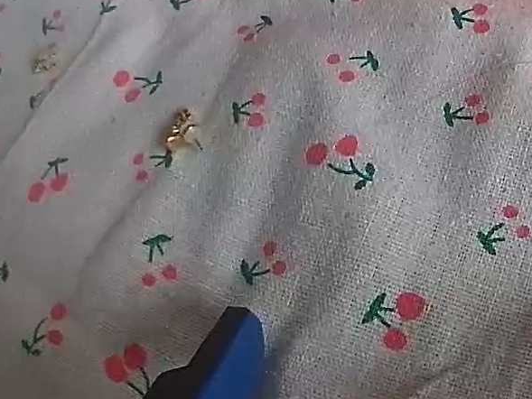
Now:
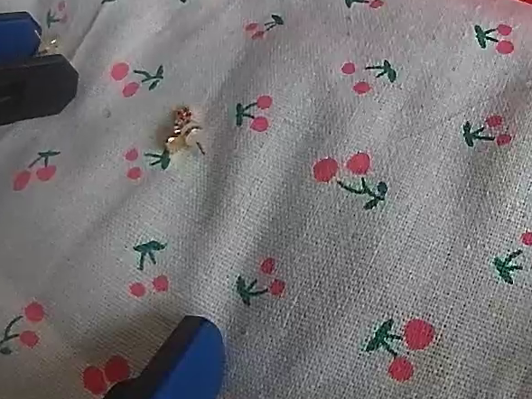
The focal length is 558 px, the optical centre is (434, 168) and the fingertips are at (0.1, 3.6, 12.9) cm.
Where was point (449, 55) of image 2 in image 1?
[428, 40]
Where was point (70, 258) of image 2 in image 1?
[86, 259]
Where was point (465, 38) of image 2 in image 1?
[442, 21]
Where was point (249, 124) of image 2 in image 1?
[246, 121]
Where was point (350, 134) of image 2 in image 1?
[338, 119]
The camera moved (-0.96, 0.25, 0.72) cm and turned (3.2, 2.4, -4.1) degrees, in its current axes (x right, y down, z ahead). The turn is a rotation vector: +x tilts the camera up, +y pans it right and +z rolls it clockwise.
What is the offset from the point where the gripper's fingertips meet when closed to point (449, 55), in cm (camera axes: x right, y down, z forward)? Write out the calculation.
In image 1: (428, 40)
Lens distortion: small
Corrected for the turn = (428, 40) rotated by (-3.2, -2.4, 4.1) degrees = (413, 71)
Shift in x = 413 − 449 = -36 px
Pixels from centre = 413 − 434 = -21 px
Depth = (focal length × move right − pixels from centre × move ahead) / shift = (558 × (-0.96) − (-21) × 0.72) / (-36) = (-535.68 − (-15.12)) / (-36) = -520.56 / (-36) = 14.5 cm
Right of the camera = (x − centre x) × depth / focal length = (449 − 434) × 14.5 / 558 = 0.4 cm
Down from the camera = (y − centre y) × depth / focal length = (55 − 168) × 14.5 / 558 = -2.9 cm
Offset = (right, down, depth) − fingertips = (0.4, -2.9, 14.5) − (0.1, 3.6, 12.9) = (0.3, -6.5, 1.6) cm
Between the fingers? no
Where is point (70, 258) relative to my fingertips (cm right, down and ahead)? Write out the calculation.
In image 1: (86, 259)
Lens distortion: too large to triangulate
Estimated depth ≈ 11.2 cm
Right of the camera ≈ -8.7 cm
Down from the camera ≈ 2.2 cm
Offset = (right, down, depth) − fingertips = (-8.7, 2.2, 11.2) − (0.1, 3.6, 12.9) = (-8.8, -1.4, -1.7) cm
Between the fingers? no
